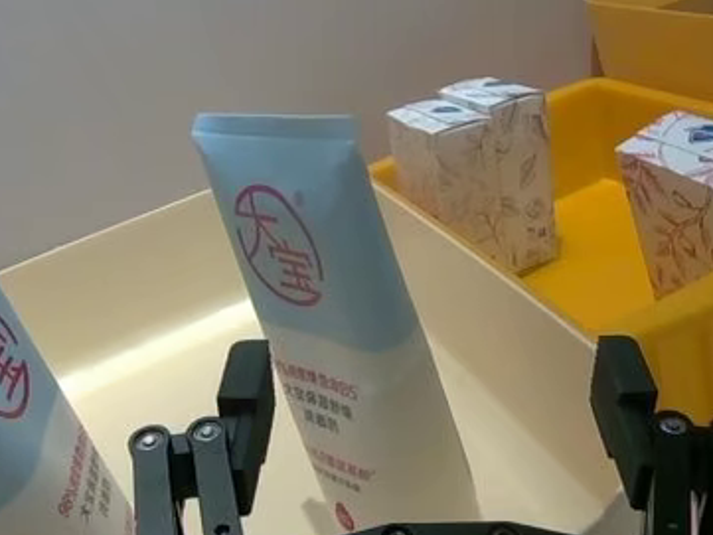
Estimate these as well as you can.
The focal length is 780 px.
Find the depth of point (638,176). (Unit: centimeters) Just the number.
30.5

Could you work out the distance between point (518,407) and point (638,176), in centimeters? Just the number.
10.6

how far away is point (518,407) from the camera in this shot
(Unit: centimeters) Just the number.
32.1

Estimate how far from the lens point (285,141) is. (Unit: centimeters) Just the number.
20.2

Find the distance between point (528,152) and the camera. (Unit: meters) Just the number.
0.404

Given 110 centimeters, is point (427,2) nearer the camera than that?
yes

